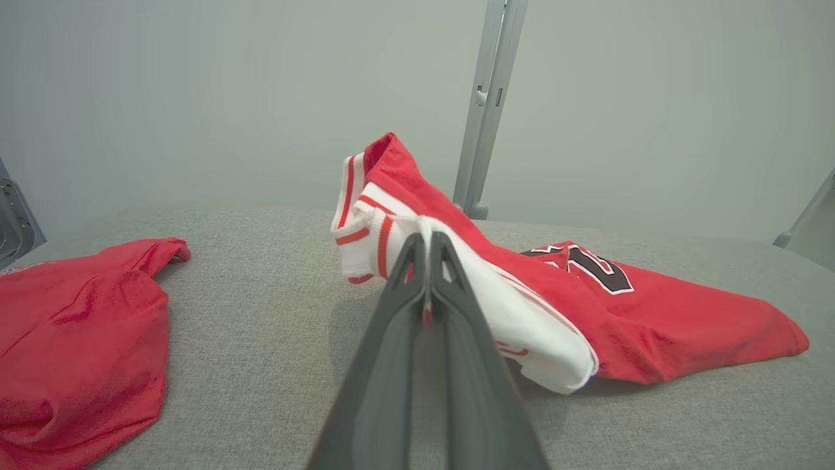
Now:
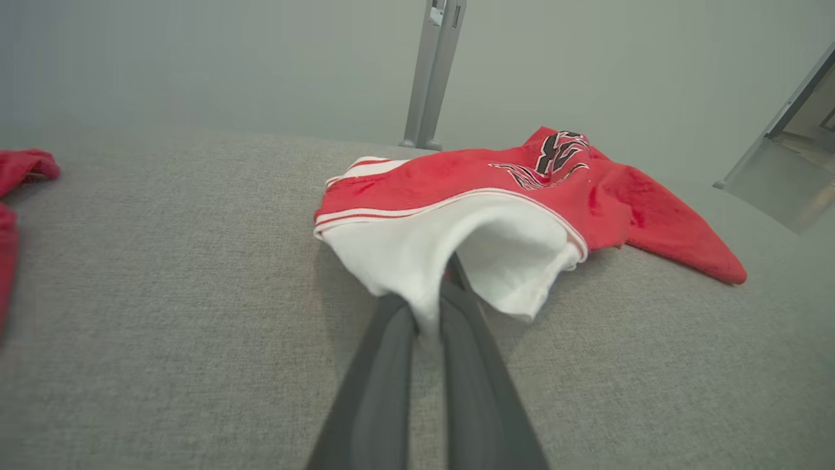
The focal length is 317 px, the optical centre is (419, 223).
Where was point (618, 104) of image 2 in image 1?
[663, 163]
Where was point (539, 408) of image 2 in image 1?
out of view
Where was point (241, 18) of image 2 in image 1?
[316, 111]
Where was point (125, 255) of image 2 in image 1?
[248, 329]
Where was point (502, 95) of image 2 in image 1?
[545, 161]
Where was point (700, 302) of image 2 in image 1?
[759, 378]
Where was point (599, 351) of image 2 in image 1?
[655, 428]
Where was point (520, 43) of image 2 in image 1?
[560, 115]
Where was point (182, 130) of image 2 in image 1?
[276, 213]
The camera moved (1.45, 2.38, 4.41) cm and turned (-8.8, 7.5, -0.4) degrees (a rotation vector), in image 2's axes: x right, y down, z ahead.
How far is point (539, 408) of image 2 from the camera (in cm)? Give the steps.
Same point in image 1: out of view, so can't triangulate
Depth ≈ 15.7 cm
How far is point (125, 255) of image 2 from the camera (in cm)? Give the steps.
Same point in image 1: (248, 329)
Lens distortion: too large to triangulate
Depth ≈ 17.7 cm
